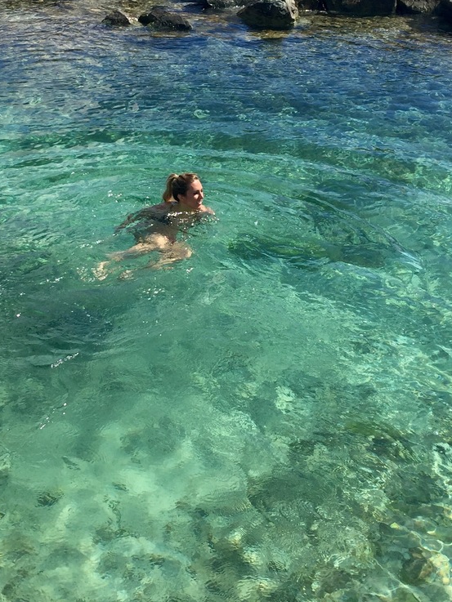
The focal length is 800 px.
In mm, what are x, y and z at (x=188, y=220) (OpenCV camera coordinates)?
(-384, -825, 8140)

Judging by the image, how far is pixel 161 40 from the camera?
15.5 meters

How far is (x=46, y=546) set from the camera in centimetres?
491

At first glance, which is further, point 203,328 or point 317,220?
point 317,220

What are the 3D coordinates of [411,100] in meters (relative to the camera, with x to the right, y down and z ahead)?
(2.96, -3.21, 12.87)

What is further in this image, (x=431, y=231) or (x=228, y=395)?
(x=431, y=231)

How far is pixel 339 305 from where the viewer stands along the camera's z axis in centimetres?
747

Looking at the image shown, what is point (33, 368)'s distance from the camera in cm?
639

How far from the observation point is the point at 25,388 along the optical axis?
6.18m

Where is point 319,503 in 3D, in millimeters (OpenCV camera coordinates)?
(589, 1292, 5363)

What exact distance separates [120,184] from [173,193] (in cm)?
173

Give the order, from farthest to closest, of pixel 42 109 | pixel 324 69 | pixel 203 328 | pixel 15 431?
pixel 324 69
pixel 42 109
pixel 203 328
pixel 15 431

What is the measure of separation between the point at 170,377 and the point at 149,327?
0.69 m

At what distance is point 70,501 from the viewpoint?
5.24 m

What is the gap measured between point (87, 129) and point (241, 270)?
14.0ft

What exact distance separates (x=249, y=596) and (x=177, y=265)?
3.70 meters

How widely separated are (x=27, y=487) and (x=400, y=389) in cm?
295

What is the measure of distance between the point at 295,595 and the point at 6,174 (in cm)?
648

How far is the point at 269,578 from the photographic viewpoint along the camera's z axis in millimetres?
4842

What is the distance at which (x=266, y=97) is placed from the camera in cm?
1264

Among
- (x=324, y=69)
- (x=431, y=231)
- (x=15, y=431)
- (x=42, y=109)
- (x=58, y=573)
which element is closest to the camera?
(x=58, y=573)

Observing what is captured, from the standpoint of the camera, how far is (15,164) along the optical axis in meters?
9.77

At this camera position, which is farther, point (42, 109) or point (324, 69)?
point (324, 69)
